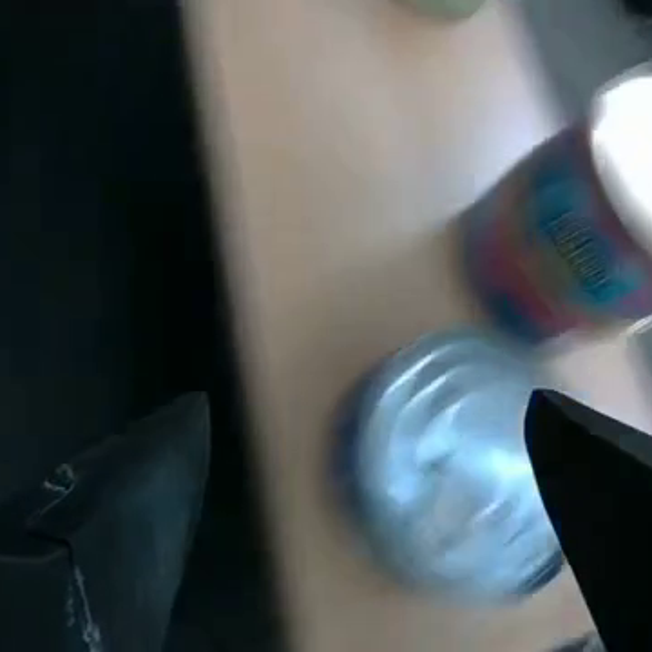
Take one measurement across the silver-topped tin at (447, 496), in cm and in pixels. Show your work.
True size ≈ 7.9 cm
Edge pixels: (422, 338), (464, 599)
Size in pixels = √((464 − 422)² + (599 − 338)²) = 264 px
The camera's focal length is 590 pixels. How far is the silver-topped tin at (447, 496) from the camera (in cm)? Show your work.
Depth = focal length × true size / size in pixels = 590 × 7.9 / 264 = 17.7 cm
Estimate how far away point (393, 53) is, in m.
0.292
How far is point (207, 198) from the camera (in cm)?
22.4
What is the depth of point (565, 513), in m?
0.093
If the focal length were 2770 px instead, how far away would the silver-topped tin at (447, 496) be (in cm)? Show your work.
Depth = focal length × true size / size in pixels = 2770 × 7.9 / 264 = 82.9 cm
